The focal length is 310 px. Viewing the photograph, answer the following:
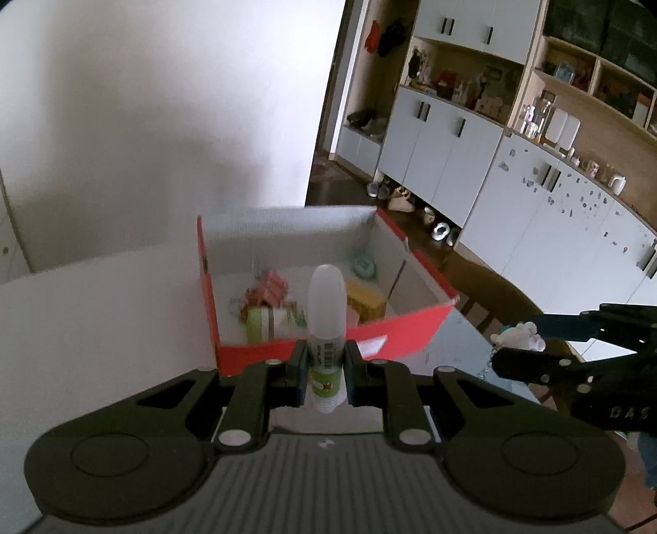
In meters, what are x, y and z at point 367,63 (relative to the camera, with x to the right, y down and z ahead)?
(0.404, -2.020, 2.425)

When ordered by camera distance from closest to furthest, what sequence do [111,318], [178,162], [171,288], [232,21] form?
[111,318] < [171,288] < [232,21] < [178,162]

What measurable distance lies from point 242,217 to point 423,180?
2113 mm

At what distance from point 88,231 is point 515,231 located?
225.2 cm

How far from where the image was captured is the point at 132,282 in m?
0.401

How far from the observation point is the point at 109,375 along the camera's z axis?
28.6cm

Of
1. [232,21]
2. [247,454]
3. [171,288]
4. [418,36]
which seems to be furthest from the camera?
[418,36]

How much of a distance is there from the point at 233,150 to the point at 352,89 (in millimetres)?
2085

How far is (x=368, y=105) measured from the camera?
108.48 inches

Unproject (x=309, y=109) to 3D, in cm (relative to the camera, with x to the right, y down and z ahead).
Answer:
(-6.4, -66.6, 112.0)

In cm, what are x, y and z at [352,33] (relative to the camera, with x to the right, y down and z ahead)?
(25.7, -222.3, 220.0)

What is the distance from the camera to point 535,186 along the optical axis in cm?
147.5

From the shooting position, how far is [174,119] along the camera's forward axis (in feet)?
2.827

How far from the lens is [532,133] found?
1495 mm

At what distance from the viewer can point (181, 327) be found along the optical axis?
0.365 metres

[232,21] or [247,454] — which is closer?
[247,454]

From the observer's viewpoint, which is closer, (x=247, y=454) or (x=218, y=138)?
(x=247, y=454)

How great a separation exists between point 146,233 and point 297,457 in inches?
49.55

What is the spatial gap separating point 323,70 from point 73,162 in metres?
0.991

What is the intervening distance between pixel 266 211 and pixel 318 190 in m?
2.134

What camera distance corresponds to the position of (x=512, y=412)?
62mm

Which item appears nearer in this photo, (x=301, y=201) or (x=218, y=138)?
(x=218, y=138)

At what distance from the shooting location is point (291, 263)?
1.603 feet
